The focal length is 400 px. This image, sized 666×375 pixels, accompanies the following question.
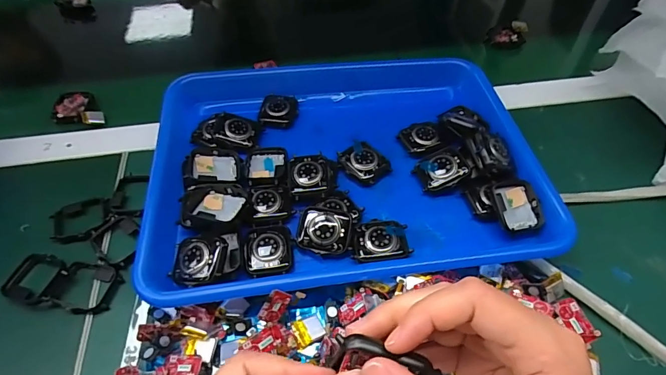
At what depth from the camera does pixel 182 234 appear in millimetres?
321

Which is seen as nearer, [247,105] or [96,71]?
[247,105]

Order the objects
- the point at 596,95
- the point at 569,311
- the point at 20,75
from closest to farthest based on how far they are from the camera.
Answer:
the point at 569,311, the point at 596,95, the point at 20,75

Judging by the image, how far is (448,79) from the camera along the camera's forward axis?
43.7cm

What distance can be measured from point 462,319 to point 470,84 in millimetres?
321

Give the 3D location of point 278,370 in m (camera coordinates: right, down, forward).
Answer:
(-0.024, 0.081, 0.175)

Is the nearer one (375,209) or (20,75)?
(375,209)

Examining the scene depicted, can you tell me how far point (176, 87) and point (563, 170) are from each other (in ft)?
1.266

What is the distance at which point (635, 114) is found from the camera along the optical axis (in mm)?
396

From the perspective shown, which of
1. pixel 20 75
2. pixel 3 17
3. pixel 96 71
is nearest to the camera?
pixel 3 17

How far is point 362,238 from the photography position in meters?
0.311

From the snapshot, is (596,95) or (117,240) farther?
(596,95)

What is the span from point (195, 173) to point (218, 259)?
8.9 centimetres

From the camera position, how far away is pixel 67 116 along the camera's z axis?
435 mm

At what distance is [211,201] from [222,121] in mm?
95

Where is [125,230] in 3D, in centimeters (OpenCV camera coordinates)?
(-17.8, 3.7, 34.2)

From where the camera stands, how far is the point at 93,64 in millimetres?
1440

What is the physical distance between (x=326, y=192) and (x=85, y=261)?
20.3cm

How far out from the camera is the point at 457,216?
13.15 inches

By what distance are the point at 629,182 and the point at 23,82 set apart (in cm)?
162.3

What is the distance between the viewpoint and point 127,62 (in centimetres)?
161.3

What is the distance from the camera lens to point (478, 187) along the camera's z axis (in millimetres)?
343

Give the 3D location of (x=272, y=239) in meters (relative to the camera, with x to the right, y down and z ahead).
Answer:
(-0.048, 0.040, 0.311)
